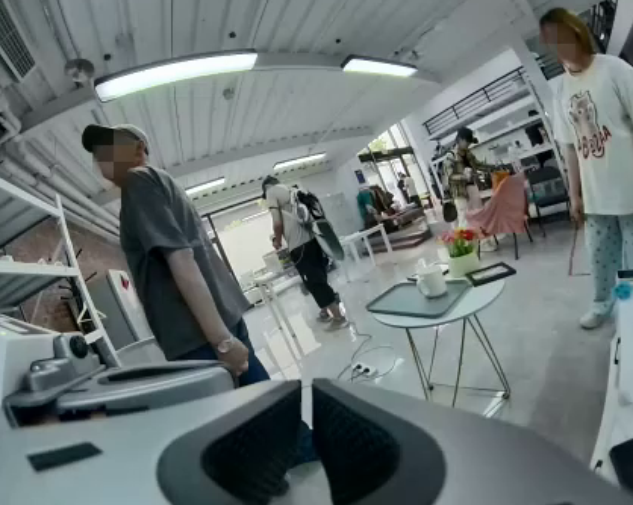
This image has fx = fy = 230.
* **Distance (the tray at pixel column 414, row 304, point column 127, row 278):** 2.79 m
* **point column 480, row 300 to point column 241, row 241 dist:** 4.76 m
